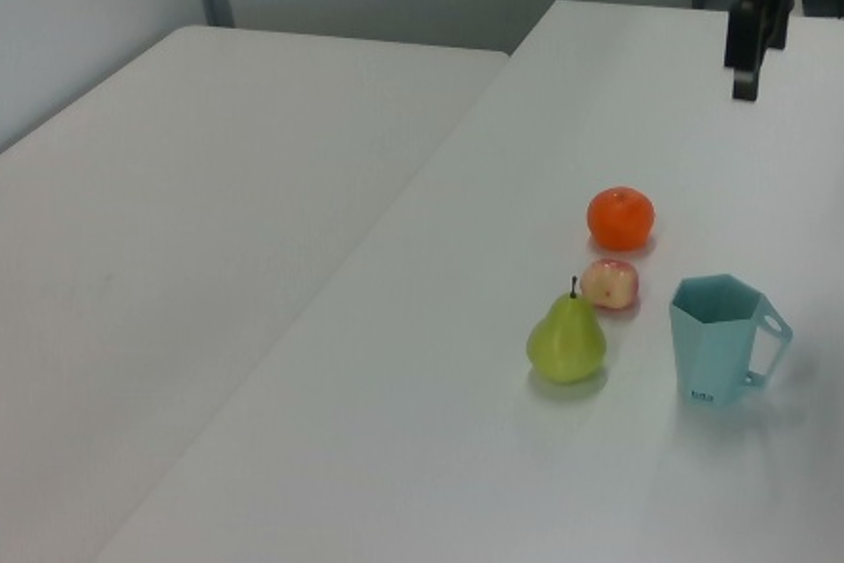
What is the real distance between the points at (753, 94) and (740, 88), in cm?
1.5
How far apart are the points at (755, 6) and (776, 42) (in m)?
0.14
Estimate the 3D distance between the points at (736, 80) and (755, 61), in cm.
3.5
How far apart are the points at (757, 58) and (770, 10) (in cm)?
4.2
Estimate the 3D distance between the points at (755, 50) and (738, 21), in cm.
2.9
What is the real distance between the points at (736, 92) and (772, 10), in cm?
7.6
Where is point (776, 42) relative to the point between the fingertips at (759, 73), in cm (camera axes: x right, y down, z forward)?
2.1, -3.3, 2.1
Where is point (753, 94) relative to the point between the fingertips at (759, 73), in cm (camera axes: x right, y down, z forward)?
-1.5, 2.7, -4.1
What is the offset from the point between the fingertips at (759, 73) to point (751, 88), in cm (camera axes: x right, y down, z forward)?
-1.7, 2.3, -4.4
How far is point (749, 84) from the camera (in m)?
1.02
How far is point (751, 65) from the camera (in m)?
0.98
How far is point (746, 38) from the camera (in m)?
0.97
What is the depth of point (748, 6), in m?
0.96
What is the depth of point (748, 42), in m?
0.97
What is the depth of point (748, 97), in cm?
102.7
